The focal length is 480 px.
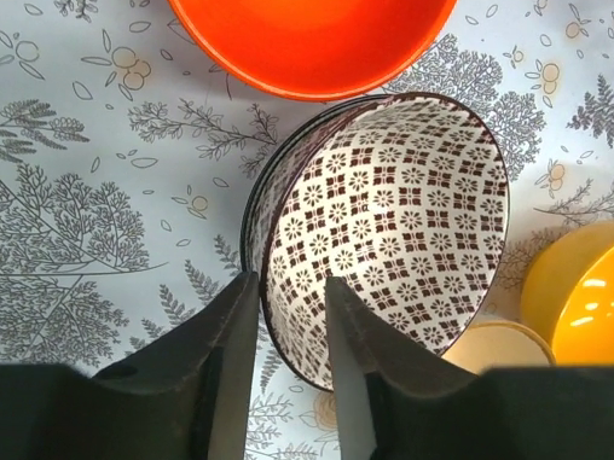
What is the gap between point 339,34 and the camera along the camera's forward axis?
7.26 inches

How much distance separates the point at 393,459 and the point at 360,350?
1.14 inches

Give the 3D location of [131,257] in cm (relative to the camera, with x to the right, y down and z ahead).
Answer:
(-8.5, 1.3, 22.6)

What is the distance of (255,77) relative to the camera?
159 mm

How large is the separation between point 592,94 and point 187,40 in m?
0.228

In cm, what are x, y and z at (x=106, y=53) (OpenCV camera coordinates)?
(-8.3, -7.3, 19.4)

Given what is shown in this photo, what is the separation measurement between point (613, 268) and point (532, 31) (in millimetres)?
150

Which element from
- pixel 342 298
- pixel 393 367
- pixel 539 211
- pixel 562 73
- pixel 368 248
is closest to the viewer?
pixel 393 367

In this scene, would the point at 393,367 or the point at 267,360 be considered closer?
the point at 393,367

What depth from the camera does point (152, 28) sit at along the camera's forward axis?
0.196 m

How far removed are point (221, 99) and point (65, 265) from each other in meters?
0.106

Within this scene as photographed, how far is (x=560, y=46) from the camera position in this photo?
10.14 inches

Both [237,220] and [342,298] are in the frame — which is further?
[237,220]

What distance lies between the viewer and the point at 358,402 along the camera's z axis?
2.91 inches

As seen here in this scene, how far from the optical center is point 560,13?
251mm

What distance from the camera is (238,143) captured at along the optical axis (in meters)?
0.223

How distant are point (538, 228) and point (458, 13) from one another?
5.56 inches

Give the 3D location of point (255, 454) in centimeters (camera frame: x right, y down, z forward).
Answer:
(-3.2, 13.8, 29.0)

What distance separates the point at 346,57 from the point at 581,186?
0.198 metres

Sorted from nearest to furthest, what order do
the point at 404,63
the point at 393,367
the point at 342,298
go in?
the point at 393,367
the point at 342,298
the point at 404,63

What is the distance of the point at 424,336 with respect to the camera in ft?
0.685

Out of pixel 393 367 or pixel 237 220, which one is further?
pixel 237 220

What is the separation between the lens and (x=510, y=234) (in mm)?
292
